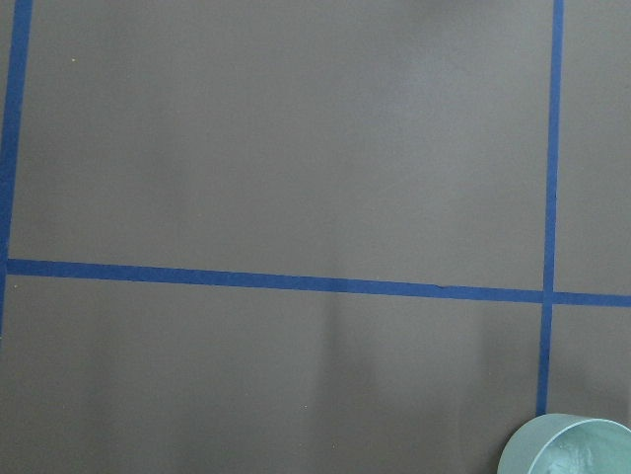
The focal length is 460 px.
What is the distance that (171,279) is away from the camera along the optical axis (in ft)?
1.014

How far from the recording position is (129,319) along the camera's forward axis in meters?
0.303

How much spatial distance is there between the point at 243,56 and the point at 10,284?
8.41 inches

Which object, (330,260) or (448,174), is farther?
(448,174)

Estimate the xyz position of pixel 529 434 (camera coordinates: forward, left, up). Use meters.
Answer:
(0.345, -0.162, -0.148)

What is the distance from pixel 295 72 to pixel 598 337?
1.078 feet

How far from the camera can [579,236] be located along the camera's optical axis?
38.1cm

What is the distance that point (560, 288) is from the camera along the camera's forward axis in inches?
14.82

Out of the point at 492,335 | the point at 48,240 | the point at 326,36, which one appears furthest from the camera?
the point at 492,335

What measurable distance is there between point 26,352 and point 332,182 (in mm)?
231

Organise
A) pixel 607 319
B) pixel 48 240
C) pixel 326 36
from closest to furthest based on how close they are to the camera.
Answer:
pixel 48 240, pixel 326 36, pixel 607 319

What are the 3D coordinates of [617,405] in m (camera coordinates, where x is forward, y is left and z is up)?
(0.388, -0.258, -0.142)

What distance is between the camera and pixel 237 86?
1.049ft

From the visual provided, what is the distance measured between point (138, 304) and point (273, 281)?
9.1cm

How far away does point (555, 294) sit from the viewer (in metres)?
0.375

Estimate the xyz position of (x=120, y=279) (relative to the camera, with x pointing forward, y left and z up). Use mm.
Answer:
(302, 128, -27)

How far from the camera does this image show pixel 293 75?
0.329 meters

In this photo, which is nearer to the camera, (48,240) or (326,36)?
(48,240)

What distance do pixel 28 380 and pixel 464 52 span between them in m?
0.388

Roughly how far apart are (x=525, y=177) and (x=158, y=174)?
283 mm

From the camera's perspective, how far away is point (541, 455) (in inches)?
14.44

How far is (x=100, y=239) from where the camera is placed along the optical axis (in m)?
0.300
